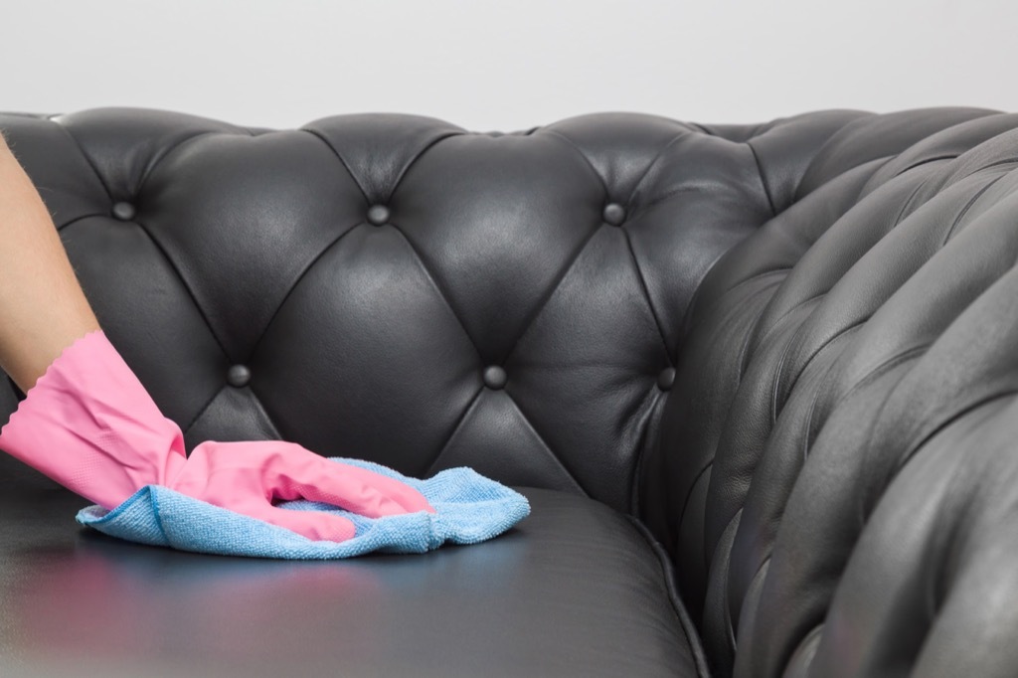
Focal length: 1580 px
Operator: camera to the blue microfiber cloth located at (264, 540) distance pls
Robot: about 942 mm
